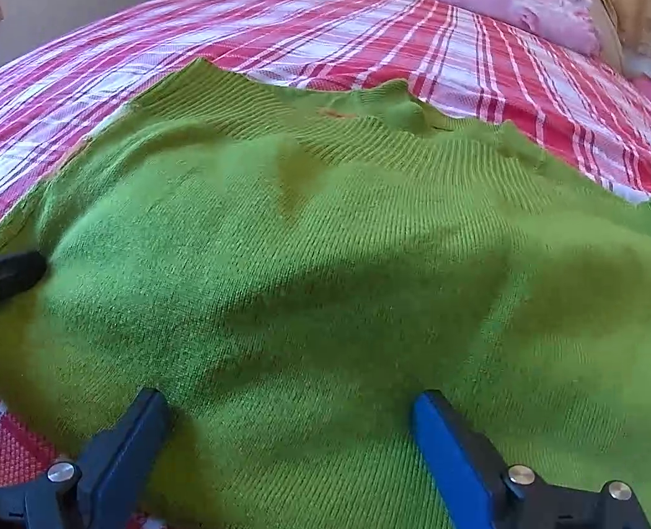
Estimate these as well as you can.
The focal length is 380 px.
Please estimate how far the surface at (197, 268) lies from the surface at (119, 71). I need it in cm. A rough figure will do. 36 centimetres
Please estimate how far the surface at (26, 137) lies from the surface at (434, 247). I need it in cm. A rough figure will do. 34 centimetres
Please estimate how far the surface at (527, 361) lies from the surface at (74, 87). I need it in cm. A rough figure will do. 46 centimetres
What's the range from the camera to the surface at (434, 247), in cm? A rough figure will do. 13 centimetres
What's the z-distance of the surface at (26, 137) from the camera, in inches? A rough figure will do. 10 inches
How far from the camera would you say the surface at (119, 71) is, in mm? 338 millimetres
